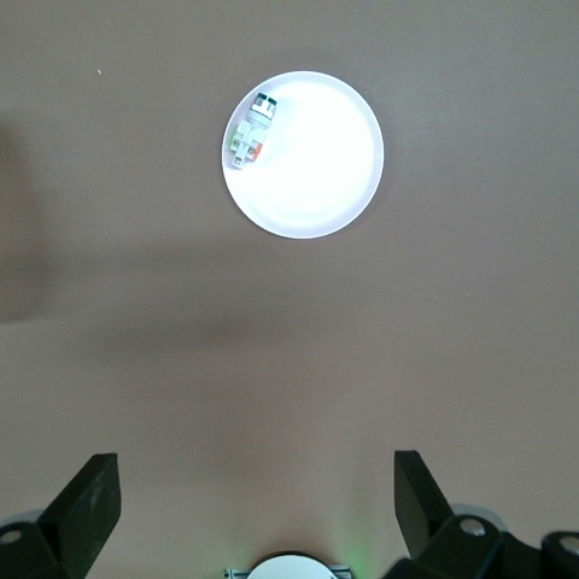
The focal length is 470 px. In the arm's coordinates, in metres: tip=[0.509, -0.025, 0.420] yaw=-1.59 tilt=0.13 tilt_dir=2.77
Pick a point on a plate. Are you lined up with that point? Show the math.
Plate: pixel (313, 180)
Where the gripper would land: (290, 258)
Offset right in the picture: about 0.028 m
Offset up in the picture: about 0.094 m
Picture right, in the arm's axes = (cos(yaw), sin(yaw)) = (cos(-1.59), sin(-1.59)) = (-0.019, -1.000)
Picture up, in the arm's axes = (-sin(yaw), cos(yaw)) = (1.000, -0.019)
Move = offset right * picture right + offset up * picture up = 0.028 * (-0.019, -1.000) + 0.094 * (1.000, -0.019) = (0.093, -0.030) m
Goal = tip + move = (0.509, -0.025) + (0.093, -0.030) = (0.602, -0.055) m
Distance to move = sqrt(0.093^2 + (-0.030)^2) = 0.098 m
Lined up (within 0.02 m)? 0.098 >= 0.02, so no
